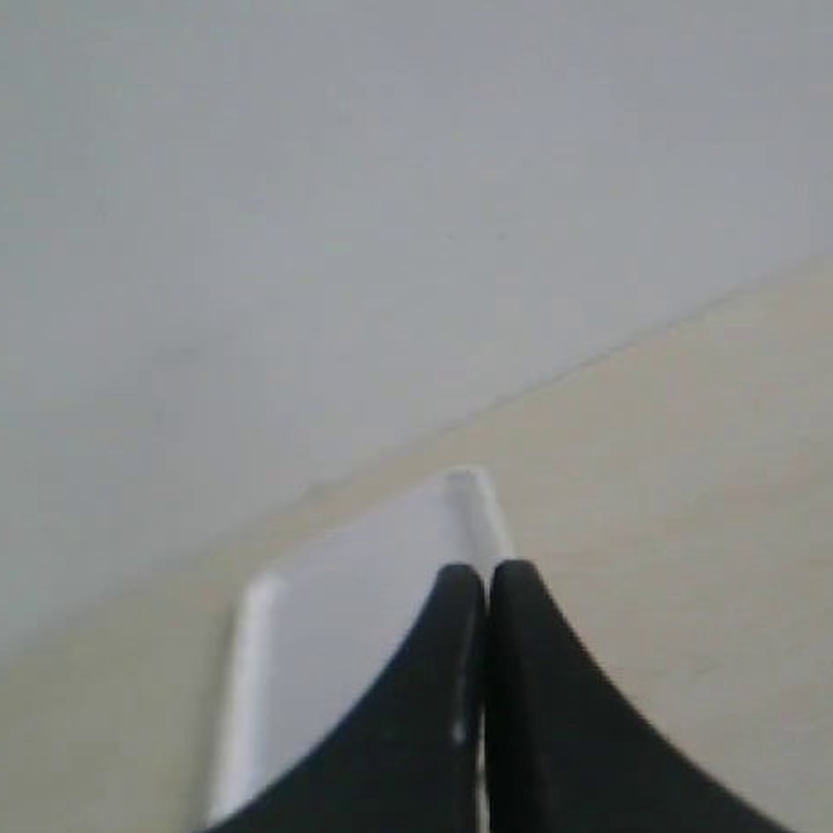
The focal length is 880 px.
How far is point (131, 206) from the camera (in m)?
0.612
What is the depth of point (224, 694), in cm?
55.0
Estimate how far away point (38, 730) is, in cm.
63.4
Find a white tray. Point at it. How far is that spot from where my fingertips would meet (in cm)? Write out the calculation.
Where the fingertips would meet: pixel (487, 624), depth ≈ 12.0 cm
White tray: pixel (326, 615), depth ≈ 56.1 cm
Ahead = object depth − fingertip depth = 56.1 − 12.0 = 44.1 cm
Right of the fingertips ≈ -10.4 cm
Down from the fingertips ≈ 11.1 cm
Straight-line distance = √(ahead² + right² + down²) = √(44.1² + (-10.4)² + 11.1²) = 46.6 cm
